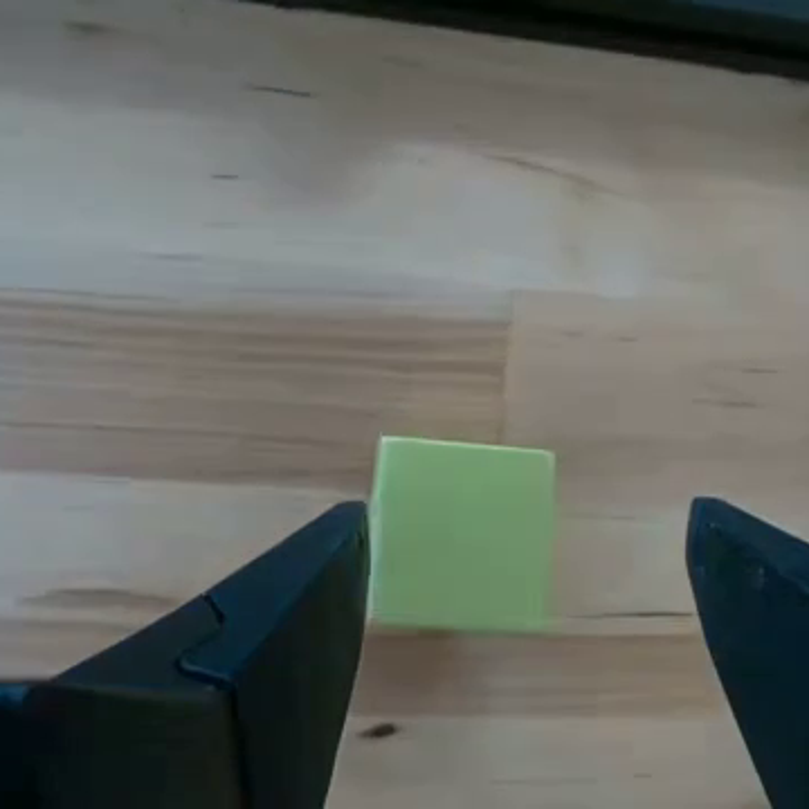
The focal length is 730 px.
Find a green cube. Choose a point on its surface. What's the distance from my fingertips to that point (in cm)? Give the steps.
Where the fingertips would meet: at (541, 531), depth ≈ 10.9 cm
Green cube: at (464, 533), depth ≈ 12.1 cm
Ahead = object depth - fingertip depth = 12.1 - 10.9 = 1.2 cm
Right of the fingertips ≈ -1.2 cm
Down from the fingertips ≈ 0.2 cm
Straight-line distance = √(ahead² + right² + down²) = √(1.2² + (-1.2)² + 0.2²) = 1.7 cm
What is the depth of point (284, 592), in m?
0.08
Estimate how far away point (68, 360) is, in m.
0.14
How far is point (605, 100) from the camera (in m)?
0.16
